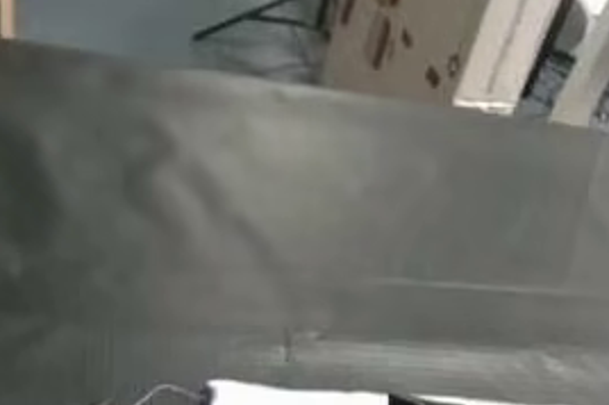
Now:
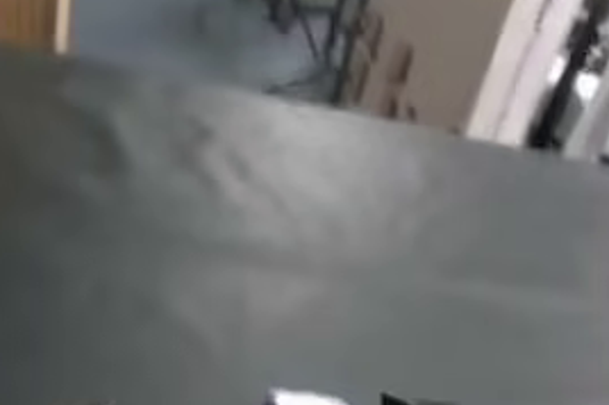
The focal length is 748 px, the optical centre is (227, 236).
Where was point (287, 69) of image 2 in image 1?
out of view
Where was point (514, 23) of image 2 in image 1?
out of view
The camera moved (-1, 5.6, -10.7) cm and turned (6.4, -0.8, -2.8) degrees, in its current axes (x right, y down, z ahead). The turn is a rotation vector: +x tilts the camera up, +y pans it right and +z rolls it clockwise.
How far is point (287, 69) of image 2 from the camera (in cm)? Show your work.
In image 1: out of view, so can't triangulate
Depth by eye ~ 292.1 cm
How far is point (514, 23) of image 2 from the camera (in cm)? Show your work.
In image 1: out of view, so can't triangulate
Depth by eye ~ 117.8 cm
